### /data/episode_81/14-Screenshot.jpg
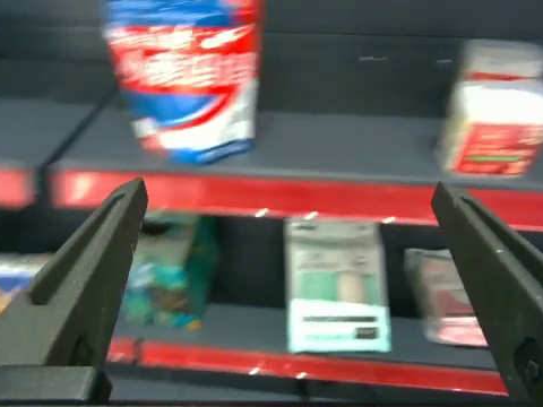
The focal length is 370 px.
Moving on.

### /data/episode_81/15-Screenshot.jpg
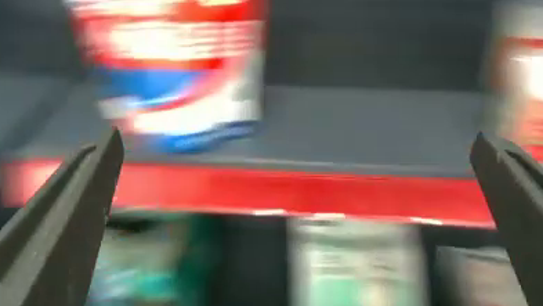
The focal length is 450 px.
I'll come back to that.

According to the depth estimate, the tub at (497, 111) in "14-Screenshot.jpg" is 34 centimetres from the camera.
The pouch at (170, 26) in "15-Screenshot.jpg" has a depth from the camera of 37 centimetres.
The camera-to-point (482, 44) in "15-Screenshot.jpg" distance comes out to 57 centimetres.
